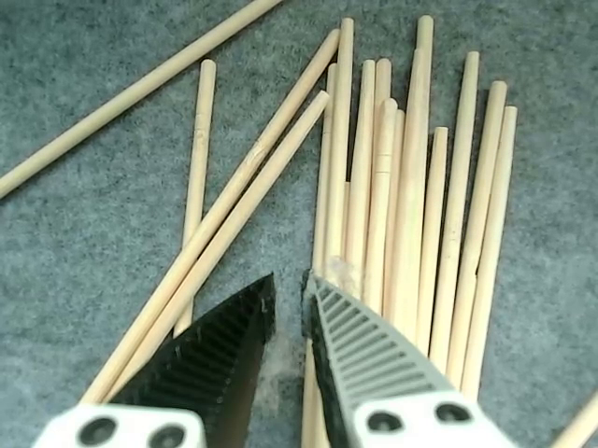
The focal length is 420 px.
**What distance is the stray chopstick @ (130, 92) from the camera at?
a) 0.14 m
b) 0.09 m
c) 0.05 m
d) 0.03 m**
a

**Roughly how far is the spot at pixel (85, 299) from the stray chopstick @ (130, 92) in the actual scene?
a) 0.04 m
b) 0.02 m
c) 0.07 m
d) 0.13 m**
c

**Where along the depth axis is the spot at pixel (145, 184), counting from the camera?
a) 0.32 m
b) 0.14 m
c) 0.69 m**
b

